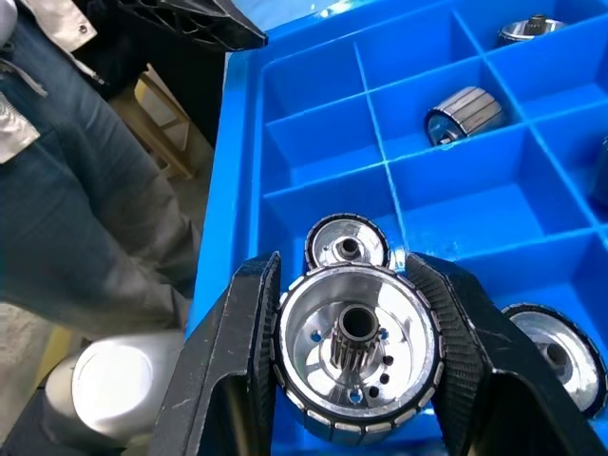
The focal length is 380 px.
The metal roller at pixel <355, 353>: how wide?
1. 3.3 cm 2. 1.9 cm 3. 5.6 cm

1

